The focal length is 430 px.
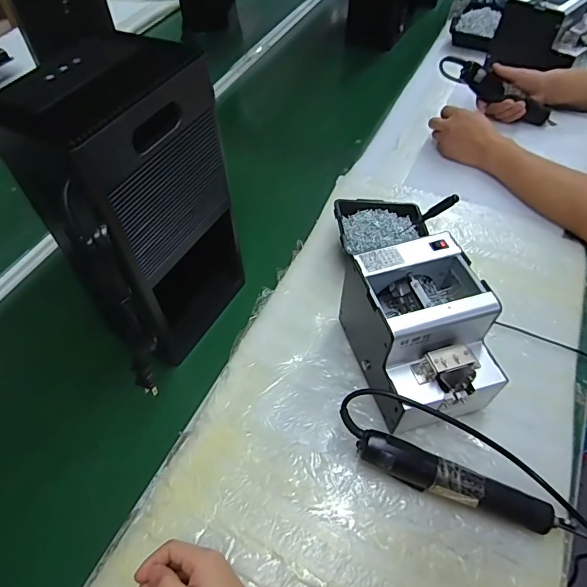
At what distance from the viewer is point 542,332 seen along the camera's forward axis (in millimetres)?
615

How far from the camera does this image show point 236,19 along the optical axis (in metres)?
1.457

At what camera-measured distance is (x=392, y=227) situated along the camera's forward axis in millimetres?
678

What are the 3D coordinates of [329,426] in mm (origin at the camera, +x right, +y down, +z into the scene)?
(44, 166, 528)

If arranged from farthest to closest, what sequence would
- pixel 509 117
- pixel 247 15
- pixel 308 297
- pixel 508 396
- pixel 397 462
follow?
1. pixel 247 15
2. pixel 509 117
3. pixel 308 297
4. pixel 508 396
5. pixel 397 462

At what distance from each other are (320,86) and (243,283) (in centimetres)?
103.0

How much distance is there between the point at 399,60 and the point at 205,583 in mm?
1386

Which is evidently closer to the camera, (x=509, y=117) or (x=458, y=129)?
(x=458, y=129)

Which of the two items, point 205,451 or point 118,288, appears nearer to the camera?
point 118,288

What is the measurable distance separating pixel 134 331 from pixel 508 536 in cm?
44.8

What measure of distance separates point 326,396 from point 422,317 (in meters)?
0.168

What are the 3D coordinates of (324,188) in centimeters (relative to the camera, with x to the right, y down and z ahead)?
(5.6, -19.6, 83.1)

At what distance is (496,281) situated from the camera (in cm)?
66.2

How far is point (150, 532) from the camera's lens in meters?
0.449

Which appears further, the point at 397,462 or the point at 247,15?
the point at 247,15

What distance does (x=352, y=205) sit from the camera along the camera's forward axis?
704 mm

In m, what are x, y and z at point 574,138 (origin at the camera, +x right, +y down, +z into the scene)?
(0.552, -0.303, 0.918)

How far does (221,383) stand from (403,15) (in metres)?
1.067

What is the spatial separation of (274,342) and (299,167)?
504 millimetres

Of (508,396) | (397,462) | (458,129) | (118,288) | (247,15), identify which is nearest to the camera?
(118,288)

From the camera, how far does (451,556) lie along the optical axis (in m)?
0.445

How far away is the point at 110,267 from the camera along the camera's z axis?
398 millimetres

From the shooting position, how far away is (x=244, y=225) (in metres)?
0.822
